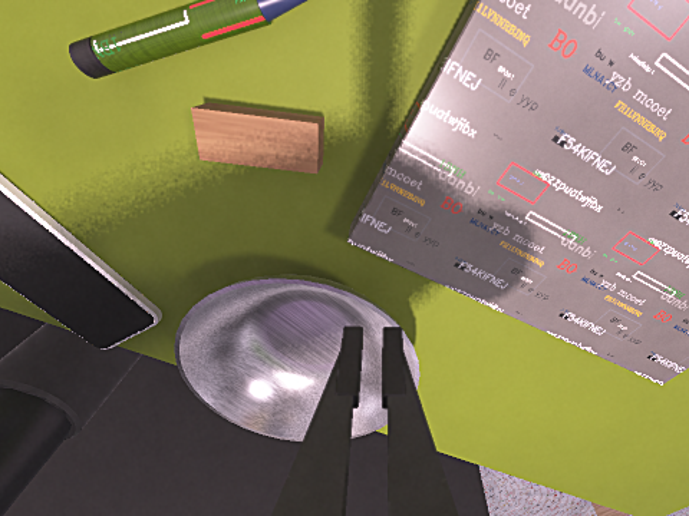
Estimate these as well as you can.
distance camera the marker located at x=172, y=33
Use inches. 6.0 inches
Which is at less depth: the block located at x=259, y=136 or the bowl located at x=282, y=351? the block
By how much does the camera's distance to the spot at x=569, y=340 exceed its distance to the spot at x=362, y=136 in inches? 1.1 inches
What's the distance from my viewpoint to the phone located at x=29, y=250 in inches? 9.2 inches
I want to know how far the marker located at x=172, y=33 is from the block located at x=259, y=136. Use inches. 2.0 inches
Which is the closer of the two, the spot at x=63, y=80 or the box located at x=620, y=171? the box located at x=620, y=171
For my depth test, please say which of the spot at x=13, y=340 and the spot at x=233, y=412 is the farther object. the spot at x=13, y=340
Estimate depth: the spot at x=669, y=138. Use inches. 5.4 inches
